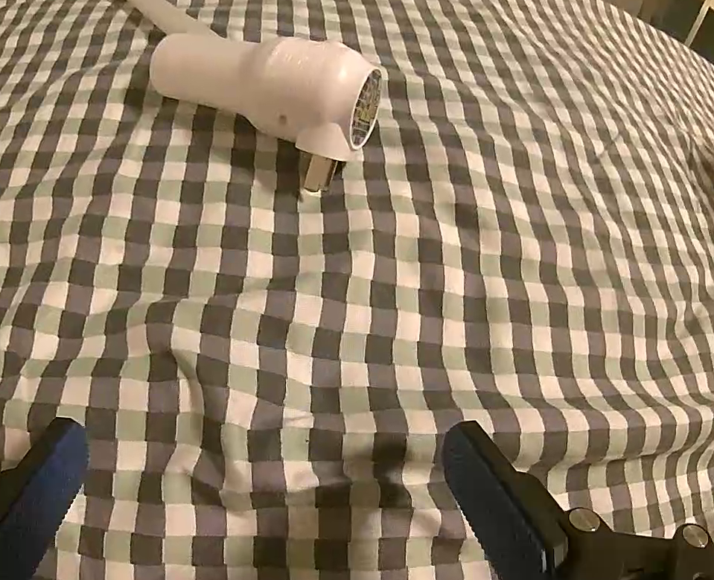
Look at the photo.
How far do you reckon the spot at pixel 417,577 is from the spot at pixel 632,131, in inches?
Somewhere around 11 inches.
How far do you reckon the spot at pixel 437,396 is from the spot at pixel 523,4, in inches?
Somewhere around 12 inches.
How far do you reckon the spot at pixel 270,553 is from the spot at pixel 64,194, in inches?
Somewhere around 6 inches.
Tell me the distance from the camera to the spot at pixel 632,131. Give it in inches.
It's about 9 inches away.
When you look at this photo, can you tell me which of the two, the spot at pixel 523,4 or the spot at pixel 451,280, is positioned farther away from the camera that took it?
My answer is the spot at pixel 523,4.
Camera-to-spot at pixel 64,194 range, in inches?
Roughly 6 inches.
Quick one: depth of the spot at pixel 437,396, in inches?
Around 6 inches.
